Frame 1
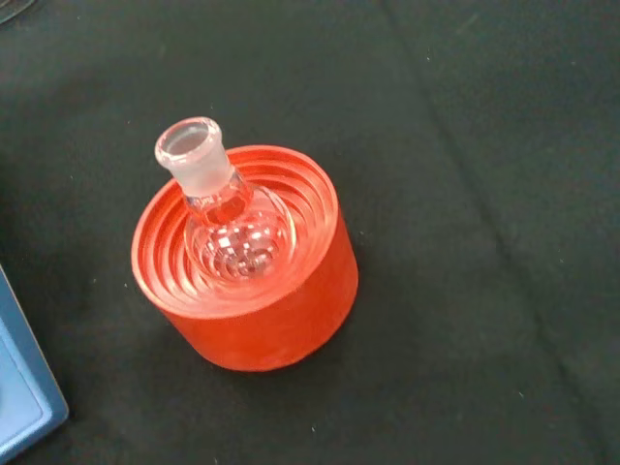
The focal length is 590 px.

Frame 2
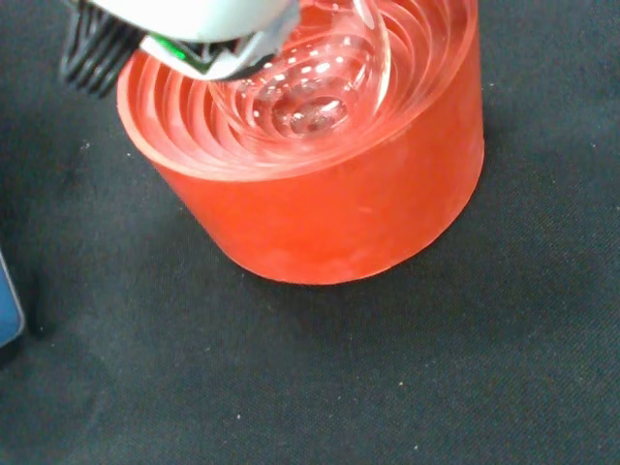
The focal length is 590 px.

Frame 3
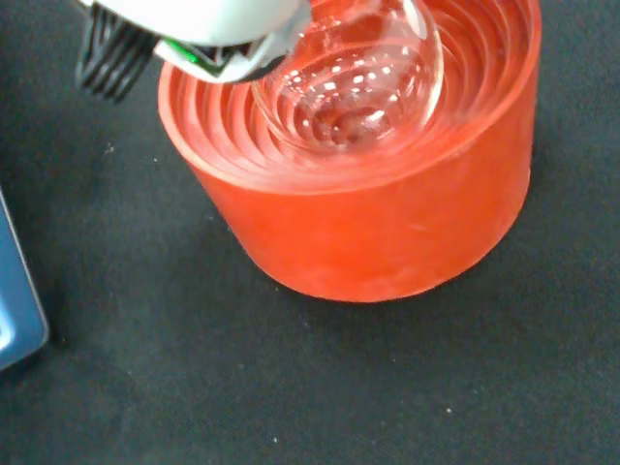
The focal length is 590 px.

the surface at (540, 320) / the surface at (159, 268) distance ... 4 in.
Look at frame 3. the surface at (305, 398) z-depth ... 6 in.
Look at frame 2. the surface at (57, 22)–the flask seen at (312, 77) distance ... 7 in.
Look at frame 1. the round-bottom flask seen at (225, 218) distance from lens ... 10 in.
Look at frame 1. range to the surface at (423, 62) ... 14 in.
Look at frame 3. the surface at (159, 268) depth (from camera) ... 7 in.
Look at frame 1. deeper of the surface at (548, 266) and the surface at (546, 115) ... The surface at (546, 115).
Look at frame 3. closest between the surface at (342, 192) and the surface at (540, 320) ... The surface at (342, 192).
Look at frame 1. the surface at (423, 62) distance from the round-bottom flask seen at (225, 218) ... 7 in.
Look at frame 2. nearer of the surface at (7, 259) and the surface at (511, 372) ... The surface at (511, 372).
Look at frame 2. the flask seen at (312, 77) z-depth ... 6 in.
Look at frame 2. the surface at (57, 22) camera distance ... 11 in.
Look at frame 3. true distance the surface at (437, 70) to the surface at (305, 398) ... 4 in.
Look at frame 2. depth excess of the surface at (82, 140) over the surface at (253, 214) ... 3 in.
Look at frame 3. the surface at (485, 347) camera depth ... 6 in.
